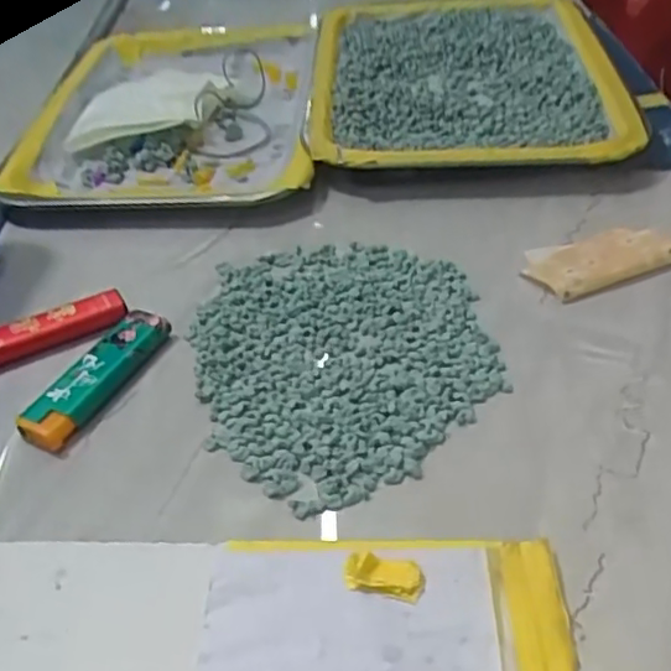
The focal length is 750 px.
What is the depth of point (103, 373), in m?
0.314
